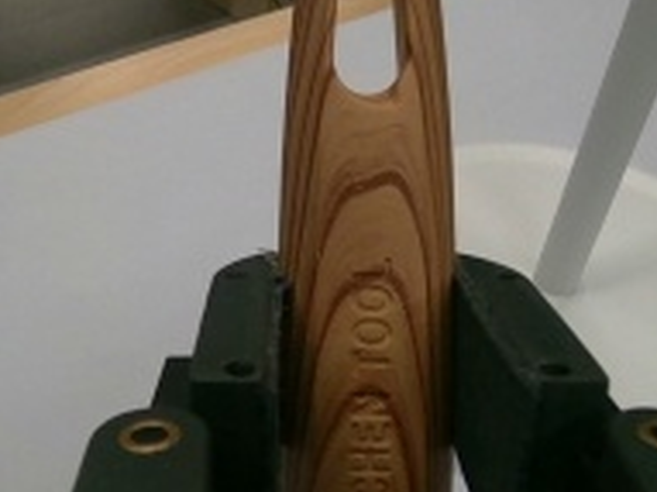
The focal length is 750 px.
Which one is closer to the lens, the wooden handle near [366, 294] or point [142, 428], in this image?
point [142, 428]

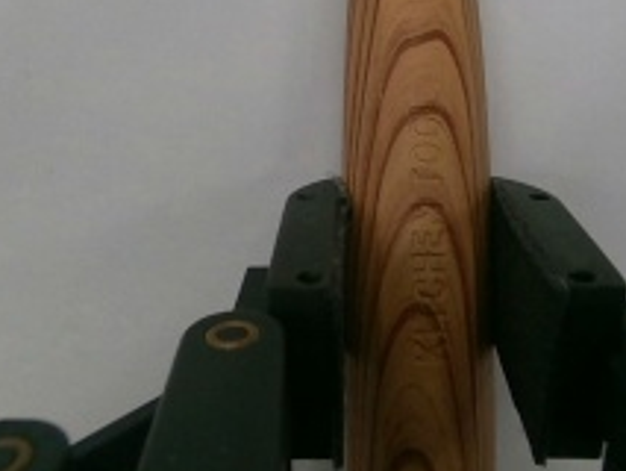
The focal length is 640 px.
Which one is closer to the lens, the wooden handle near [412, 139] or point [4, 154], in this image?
the wooden handle near [412, 139]

